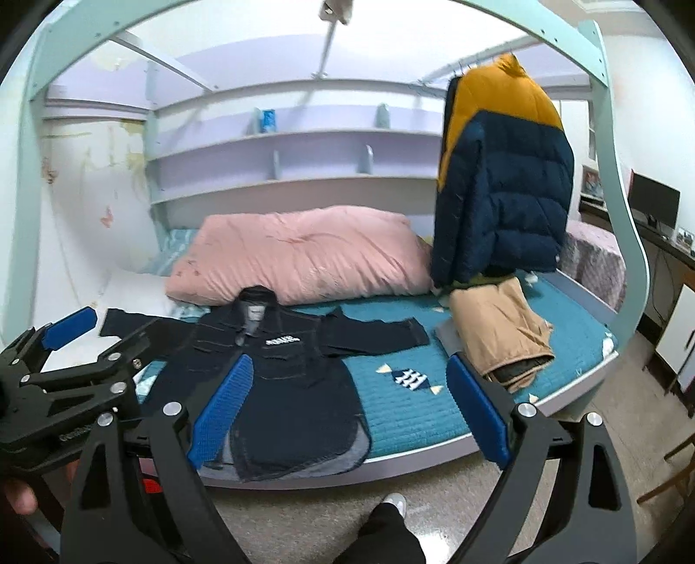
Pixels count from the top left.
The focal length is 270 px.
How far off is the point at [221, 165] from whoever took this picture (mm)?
1160
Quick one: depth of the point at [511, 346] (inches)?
19.7
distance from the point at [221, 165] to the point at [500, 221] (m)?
1.271
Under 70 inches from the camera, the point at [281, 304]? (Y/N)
Y
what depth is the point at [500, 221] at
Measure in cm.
75.1
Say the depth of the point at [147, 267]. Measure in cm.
101.4
